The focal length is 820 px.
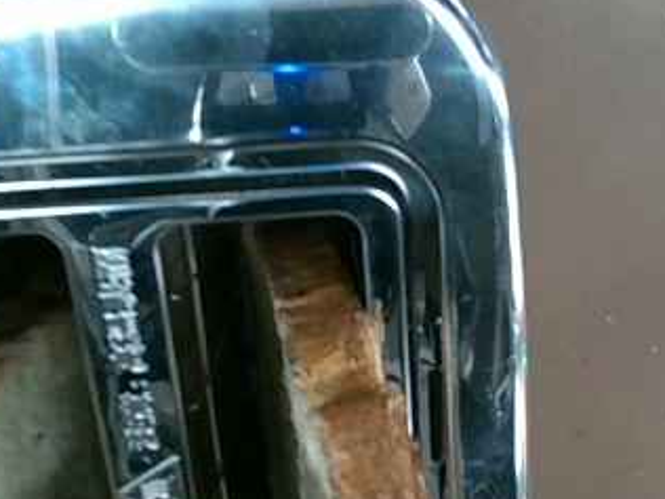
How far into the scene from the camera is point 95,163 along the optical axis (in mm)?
140

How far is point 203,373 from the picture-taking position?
165 millimetres

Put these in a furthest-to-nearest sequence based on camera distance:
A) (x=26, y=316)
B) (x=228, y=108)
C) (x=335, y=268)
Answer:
1. (x=26, y=316)
2. (x=335, y=268)
3. (x=228, y=108)

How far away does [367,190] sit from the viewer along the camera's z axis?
14.3 cm

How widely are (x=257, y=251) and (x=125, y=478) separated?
50mm

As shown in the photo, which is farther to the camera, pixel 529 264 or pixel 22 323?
pixel 529 264

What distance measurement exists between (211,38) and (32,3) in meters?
0.027

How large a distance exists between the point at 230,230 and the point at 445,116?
5.6 centimetres

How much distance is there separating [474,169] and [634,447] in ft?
0.901

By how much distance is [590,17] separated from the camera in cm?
31.0

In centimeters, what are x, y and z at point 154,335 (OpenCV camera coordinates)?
(-3.1, 1.6, 15.2)

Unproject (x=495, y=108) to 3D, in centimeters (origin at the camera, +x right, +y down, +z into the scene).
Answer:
(2.9, -2.5, 14.1)

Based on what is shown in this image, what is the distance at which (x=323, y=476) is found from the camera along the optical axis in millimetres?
139

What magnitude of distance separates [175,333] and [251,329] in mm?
32

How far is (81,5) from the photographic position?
0.437 ft

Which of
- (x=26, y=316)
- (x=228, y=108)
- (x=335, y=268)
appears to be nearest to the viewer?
(x=228, y=108)

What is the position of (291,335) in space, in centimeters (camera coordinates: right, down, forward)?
(-0.7, 1.6, 15.2)

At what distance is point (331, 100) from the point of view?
0.137 metres

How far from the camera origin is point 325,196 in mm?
143

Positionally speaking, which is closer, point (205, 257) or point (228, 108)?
point (228, 108)

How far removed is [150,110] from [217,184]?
0.016 metres

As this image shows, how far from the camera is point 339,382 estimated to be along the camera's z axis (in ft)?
0.481
